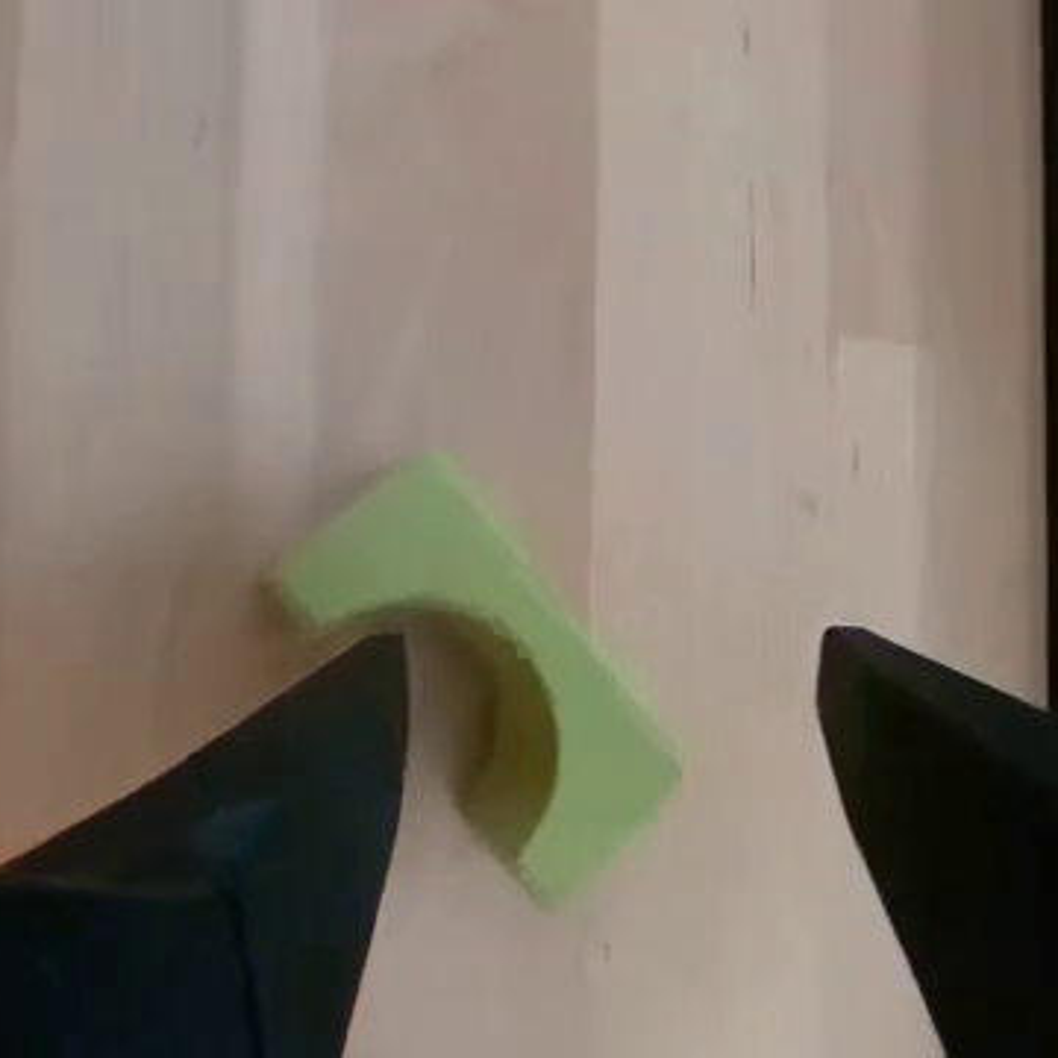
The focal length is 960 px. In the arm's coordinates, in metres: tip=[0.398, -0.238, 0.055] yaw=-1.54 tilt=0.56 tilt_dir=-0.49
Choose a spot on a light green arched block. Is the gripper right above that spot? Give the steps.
Light green arched block: pixel (415, 553)
Where the gripper would land: (536, 681)
Offset right in the picture ≈ -0.018 m
Offset up in the picture ≈ 0.018 m
Picture right, in the arm's axes = (cos(yaw), sin(yaw)) = (cos(-1.54), sin(-1.54)) = (0.031, -1.000)
Picture up, in the arm's axes = (-sin(yaw), cos(yaw)) = (1.000, 0.031)
Move = offset right * picture right + offset up * picture up = -0.018 * (0.031, -1.000) + 0.018 * (1.000, 0.031) = (0.017, 0.019) m
Goal = tip + move = (0.398, -0.238) + (0.017, 0.019) = (0.415, -0.219) m
Length of the move = sqrt(0.017^2 + 0.019^2) = 0.025 m
Lined up (within 0.02 m)? 0.025 >= 0.02, so no
